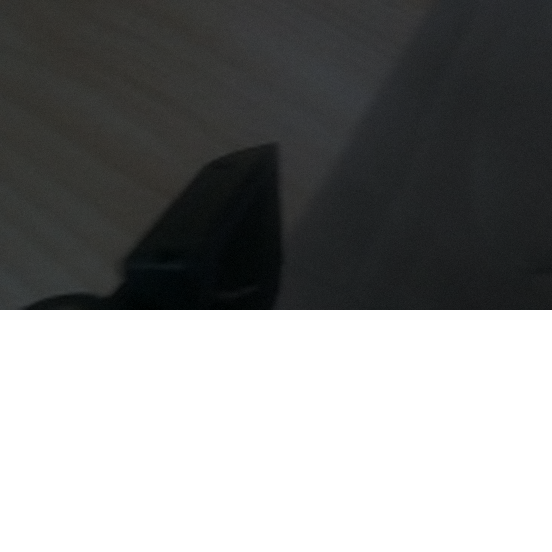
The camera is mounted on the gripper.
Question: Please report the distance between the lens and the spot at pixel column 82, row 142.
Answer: roughly 169 mm

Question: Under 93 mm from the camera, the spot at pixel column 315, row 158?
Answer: nope

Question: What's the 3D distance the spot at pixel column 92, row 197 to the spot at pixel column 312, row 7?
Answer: roughly 72 mm

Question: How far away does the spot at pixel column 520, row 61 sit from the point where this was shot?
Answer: roughly 149 mm

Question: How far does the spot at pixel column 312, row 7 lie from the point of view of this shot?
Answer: roughly 174 mm

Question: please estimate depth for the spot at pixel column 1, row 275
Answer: roughly 158 mm

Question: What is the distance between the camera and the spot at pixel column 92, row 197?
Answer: roughly 162 mm

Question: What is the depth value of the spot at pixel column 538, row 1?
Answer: roughly 155 mm

